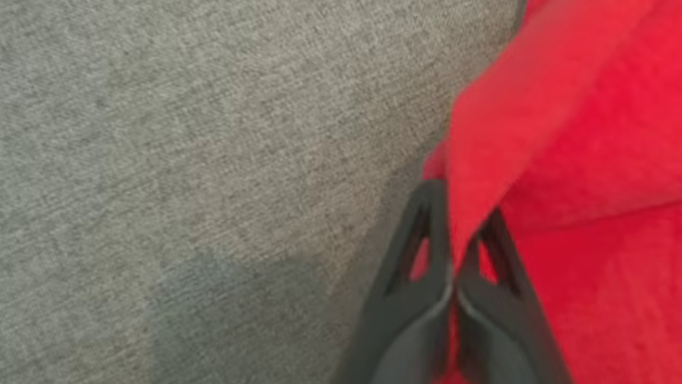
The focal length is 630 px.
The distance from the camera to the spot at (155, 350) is 5.3 inches.
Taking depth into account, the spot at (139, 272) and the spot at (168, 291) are 0.3 inches apart.
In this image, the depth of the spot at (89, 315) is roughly 5.3 inches.
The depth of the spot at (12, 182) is 5.3 inches.
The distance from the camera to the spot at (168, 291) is 5.3 inches.
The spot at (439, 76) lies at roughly 5.7 inches from the camera.
